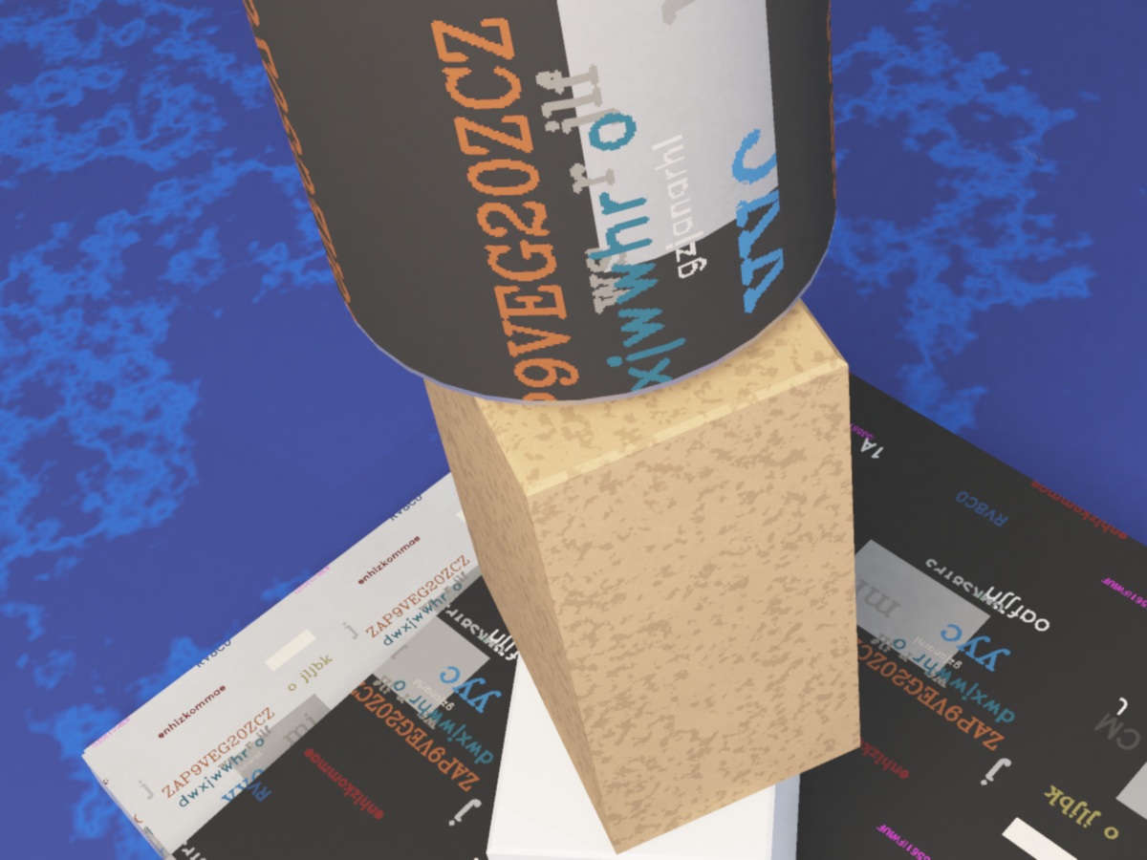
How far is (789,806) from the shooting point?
336mm

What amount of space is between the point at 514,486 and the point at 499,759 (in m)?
0.158

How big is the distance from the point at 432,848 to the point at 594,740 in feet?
0.364

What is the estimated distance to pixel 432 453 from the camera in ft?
1.540

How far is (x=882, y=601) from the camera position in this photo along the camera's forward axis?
389mm

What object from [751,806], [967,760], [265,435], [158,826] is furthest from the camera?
[265,435]

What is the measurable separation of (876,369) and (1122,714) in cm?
12.8

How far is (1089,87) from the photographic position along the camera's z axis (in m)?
0.522

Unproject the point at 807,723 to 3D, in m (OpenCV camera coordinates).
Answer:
(0.036, 0.045, 0.287)

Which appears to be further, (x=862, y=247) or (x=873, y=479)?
(x=862, y=247)

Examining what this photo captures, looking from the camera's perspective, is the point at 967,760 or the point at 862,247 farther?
the point at 862,247

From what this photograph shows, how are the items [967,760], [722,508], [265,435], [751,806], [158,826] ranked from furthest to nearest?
[265,435] > [158,826] > [967,760] > [751,806] > [722,508]

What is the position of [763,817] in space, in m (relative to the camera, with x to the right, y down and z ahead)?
(0.030, 0.061, 0.294)

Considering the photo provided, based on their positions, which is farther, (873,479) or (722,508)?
(873,479)

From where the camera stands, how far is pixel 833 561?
25.8 centimetres

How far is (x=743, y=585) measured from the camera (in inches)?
9.99

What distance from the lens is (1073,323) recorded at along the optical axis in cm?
46.8

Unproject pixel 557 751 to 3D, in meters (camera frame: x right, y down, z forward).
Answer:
(-0.003, 0.053, 0.307)

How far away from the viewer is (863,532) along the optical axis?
40.0 cm

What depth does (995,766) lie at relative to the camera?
361 mm

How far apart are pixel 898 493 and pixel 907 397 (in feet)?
0.198

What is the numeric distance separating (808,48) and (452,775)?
20.9cm

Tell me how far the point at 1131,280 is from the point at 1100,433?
5.1cm
